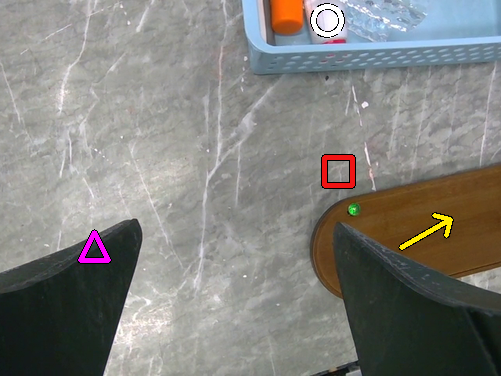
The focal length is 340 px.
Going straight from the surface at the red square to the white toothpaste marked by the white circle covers 139mm.
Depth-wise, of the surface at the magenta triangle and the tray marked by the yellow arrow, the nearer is the surface at the magenta triangle.
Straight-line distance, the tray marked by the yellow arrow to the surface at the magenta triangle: 331mm.
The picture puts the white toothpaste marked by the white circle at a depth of 300mm.
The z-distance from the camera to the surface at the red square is 340mm.
